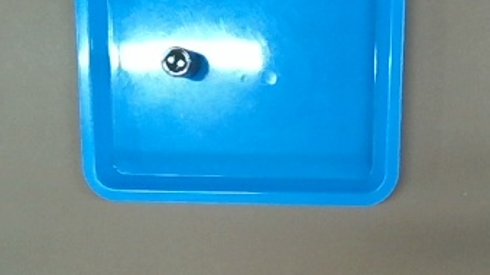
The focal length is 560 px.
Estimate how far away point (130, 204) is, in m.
0.62
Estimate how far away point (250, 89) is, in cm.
59.7
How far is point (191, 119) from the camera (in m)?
0.60
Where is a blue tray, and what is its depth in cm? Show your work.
Location: (239, 62)
Endpoints: (78, 68), (400, 74)
Size in the image = √((400 - 78)² + (74 - 68)²) = 322 px
Physical size ≈ 32.9 cm
Depth = focal length · physical size / size in the image = 560 · 32.9 / 322 = 57.2 cm
